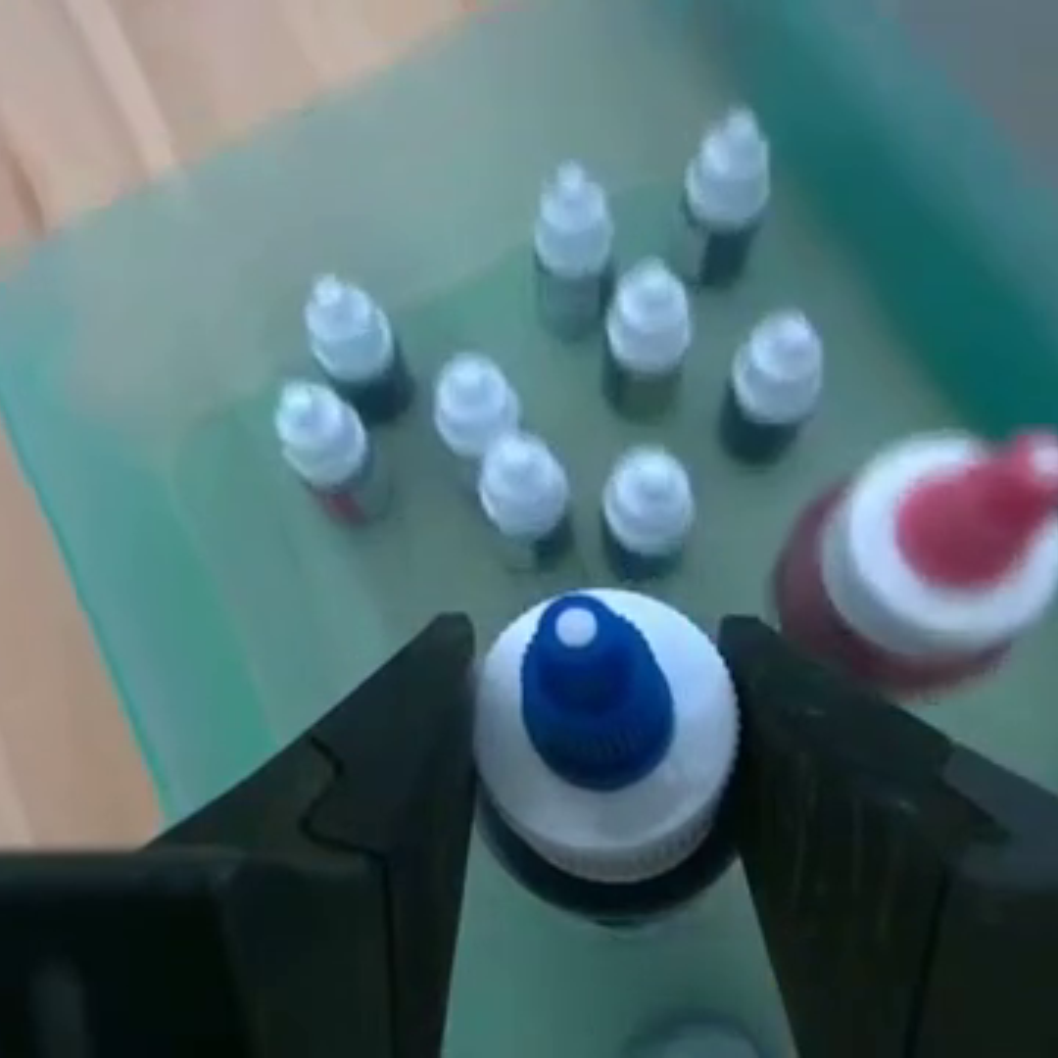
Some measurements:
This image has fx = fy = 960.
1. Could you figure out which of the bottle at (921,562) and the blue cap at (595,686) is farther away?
the bottle
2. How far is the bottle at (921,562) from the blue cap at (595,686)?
5.8 centimetres
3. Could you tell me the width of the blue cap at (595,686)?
1.3 centimetres
